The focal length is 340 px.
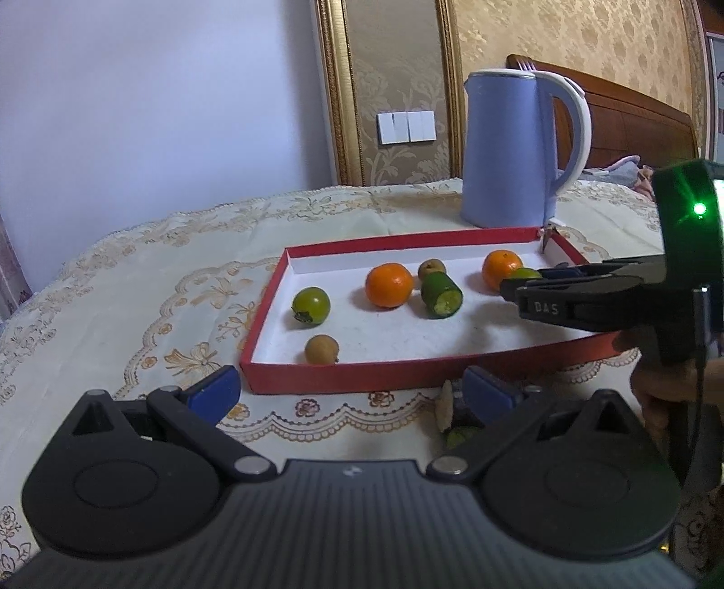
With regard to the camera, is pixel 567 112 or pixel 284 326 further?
pixel 567 112

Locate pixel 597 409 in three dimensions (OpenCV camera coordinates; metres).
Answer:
(0.068, 0.034, 0.070)

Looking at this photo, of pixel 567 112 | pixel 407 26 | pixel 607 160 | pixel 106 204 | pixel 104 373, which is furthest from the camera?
pixel 607 160

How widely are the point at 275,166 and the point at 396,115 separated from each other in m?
0.384

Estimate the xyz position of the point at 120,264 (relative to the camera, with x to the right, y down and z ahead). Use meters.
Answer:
(-0.421, -0.039, 0.508)

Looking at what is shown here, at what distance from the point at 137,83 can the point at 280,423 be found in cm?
102.6

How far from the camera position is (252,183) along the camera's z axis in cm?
95.3

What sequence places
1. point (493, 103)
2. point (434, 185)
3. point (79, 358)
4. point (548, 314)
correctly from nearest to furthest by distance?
point (548, 314)
point (79, 358)
point (493, 103)
point (434, 185)

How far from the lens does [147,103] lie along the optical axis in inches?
29.54

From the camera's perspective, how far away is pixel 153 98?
29.46 inches

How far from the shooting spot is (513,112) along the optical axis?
36.4cm

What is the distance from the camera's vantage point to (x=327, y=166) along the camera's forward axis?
3.246ft

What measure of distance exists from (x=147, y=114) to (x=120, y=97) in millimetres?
118

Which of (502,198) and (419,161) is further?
(419,161)

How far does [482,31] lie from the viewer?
0.823 metres

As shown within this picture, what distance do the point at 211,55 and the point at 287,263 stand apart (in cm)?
79.8

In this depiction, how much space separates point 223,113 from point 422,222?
0.709 meters

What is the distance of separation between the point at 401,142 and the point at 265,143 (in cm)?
39.7

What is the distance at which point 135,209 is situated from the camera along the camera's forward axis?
0.882m

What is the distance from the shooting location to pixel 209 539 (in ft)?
0.130

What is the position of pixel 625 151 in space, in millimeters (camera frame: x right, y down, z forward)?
(1228, -604, 1046)

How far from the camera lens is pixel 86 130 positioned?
28.19 inches

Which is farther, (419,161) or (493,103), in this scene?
(419,161)
